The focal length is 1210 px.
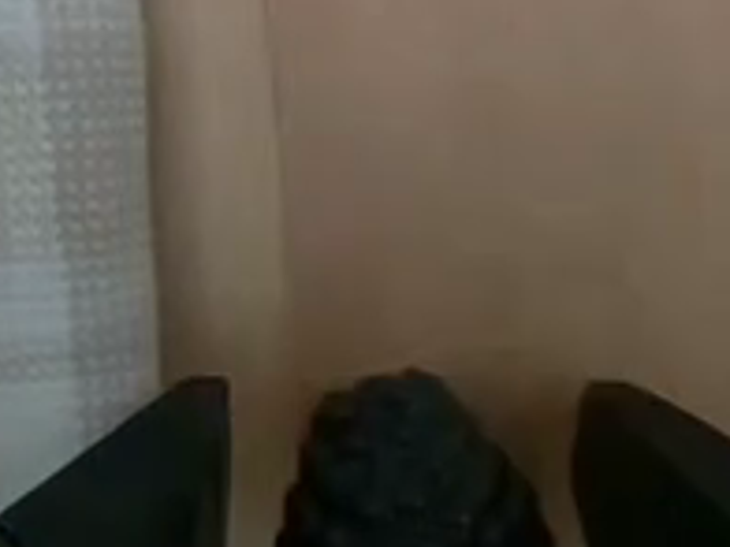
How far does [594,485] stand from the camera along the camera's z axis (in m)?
0.083

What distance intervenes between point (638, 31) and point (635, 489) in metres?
0.030

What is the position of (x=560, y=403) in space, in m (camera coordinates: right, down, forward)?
(0.014, 0.009, 0.087)

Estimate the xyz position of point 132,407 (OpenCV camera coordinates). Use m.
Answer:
(-0.017, 0.010, 0.087)

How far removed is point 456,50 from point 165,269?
26 mm

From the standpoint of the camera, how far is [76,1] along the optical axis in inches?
3.23

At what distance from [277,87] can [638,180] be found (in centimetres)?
2.5

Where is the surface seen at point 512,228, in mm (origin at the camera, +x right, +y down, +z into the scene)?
(10, -3, 84)

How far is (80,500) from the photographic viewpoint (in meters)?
0.068

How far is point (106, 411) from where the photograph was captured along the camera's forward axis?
0.284 ft

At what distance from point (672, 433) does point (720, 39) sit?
1.02 inches

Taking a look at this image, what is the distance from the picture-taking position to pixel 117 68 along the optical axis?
3.27 inches

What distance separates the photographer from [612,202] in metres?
0.083

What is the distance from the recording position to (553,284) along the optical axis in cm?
8.5

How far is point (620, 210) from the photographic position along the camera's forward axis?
0.083 meters

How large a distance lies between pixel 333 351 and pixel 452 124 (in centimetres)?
1.8

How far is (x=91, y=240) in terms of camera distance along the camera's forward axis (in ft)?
0.276
